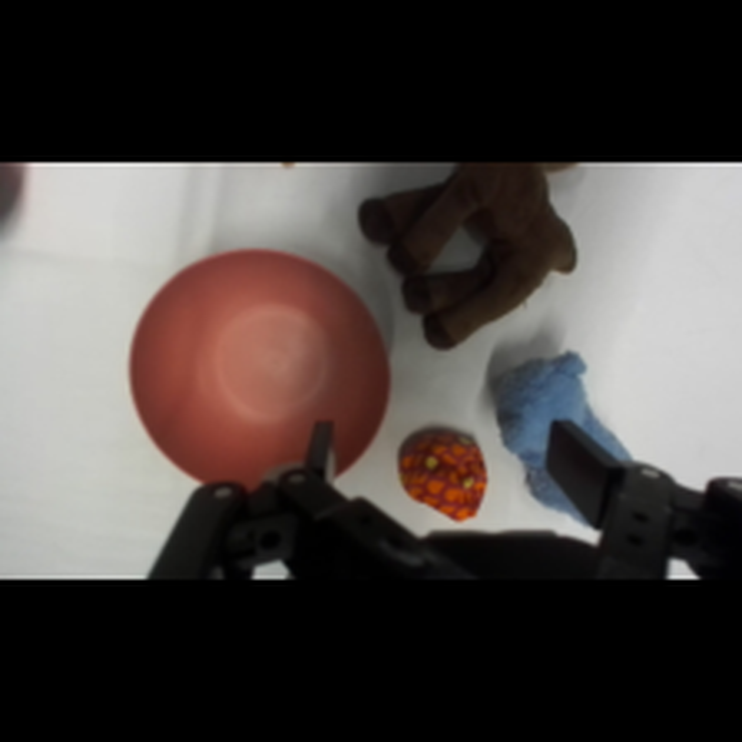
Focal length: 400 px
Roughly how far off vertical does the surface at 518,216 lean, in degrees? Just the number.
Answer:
81
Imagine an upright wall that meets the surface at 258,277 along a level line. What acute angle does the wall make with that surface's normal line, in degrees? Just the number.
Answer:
58
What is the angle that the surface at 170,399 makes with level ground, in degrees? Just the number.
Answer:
64
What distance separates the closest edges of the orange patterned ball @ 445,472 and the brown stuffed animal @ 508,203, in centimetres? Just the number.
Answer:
7.4
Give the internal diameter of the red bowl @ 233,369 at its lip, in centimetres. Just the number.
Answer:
16.5
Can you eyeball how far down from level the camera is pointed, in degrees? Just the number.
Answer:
76
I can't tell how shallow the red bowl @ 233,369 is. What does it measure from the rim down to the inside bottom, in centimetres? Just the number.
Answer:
5.5
